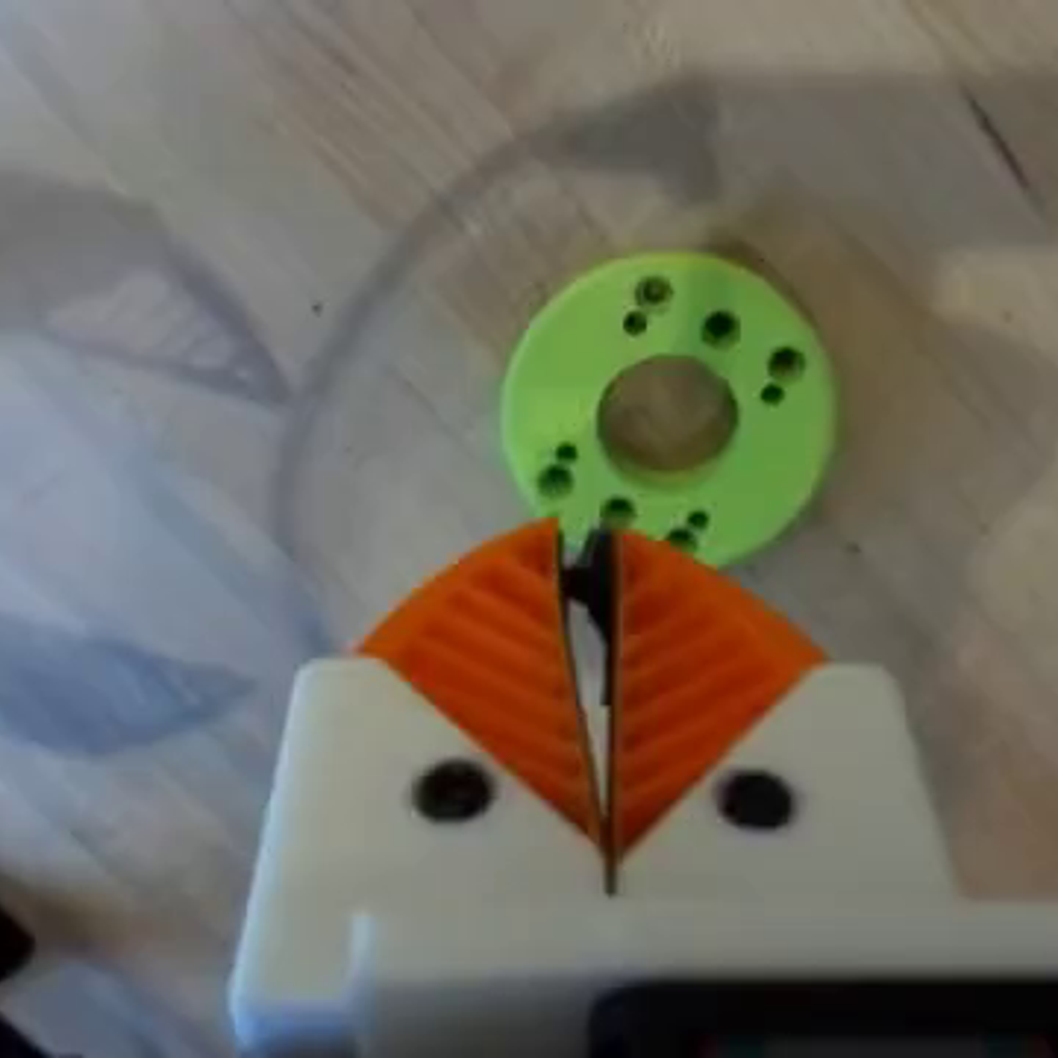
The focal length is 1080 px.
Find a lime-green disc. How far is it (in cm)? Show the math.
Pixel: (665, 304)
Edges: (506, 370), (832, 432)
Size in pixels = √((832 − 506)² + (432 − 370)²) = 332 px
True size ≈ 8.6 cm
Depth = focal length × true size / size in pixels = 1080 × 8.6 / 332 = 28.0 cm
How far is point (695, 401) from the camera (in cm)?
29.5
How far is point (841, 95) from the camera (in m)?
0.27
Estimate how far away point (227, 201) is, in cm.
28.9
